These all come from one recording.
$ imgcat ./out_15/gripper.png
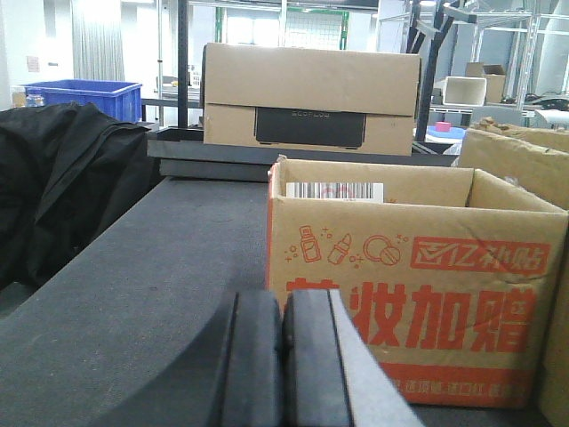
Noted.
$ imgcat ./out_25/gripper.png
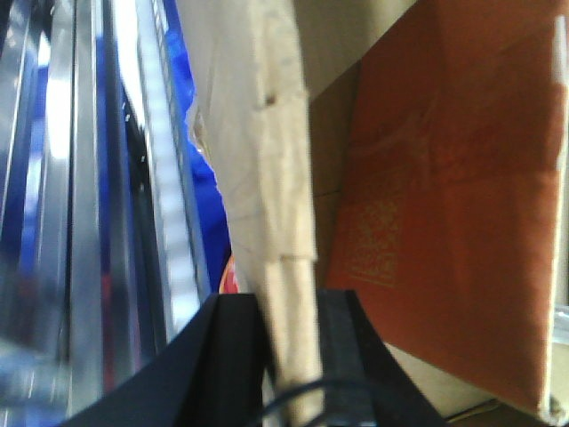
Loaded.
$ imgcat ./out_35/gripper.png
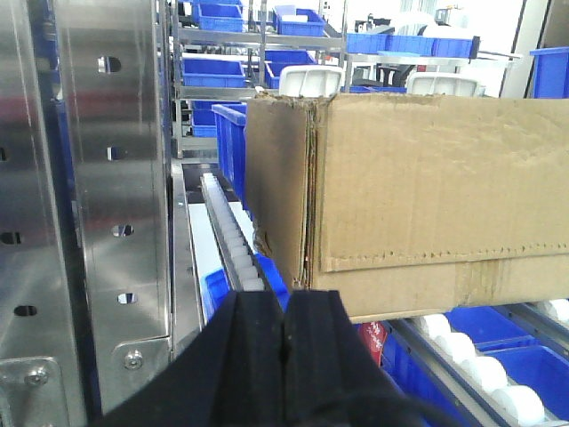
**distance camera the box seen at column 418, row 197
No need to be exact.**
14 inches from the camera.

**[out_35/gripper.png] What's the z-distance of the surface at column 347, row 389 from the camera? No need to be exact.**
I'd say 3 inches.

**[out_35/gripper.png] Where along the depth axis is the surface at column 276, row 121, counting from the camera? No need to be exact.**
About 17 inches.

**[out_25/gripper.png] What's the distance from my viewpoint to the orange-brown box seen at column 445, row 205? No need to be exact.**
The depth is 7 inches.

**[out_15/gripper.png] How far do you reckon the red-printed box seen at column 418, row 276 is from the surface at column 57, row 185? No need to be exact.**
Looks like 42 inches.

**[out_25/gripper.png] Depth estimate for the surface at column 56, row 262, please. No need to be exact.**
The surface at column 56, row 262 sits about 15 inches away.

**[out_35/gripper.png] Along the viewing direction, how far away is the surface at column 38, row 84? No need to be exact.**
Looks like 8 inches.

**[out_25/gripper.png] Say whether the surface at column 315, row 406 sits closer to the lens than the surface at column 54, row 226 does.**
Yes.

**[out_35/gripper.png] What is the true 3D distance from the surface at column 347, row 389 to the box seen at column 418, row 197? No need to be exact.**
Roughly 12 inches in a straight line.

